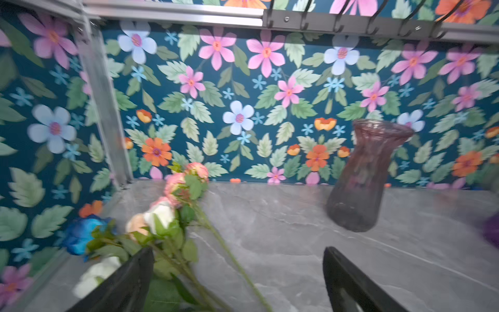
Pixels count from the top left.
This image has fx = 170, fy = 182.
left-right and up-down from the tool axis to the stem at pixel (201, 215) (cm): 9.2 to the left; 21.0 down
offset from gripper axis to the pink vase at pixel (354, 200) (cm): 24.5 to the right; 16.0 down
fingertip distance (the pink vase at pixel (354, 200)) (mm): 373
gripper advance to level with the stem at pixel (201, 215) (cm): 24.5
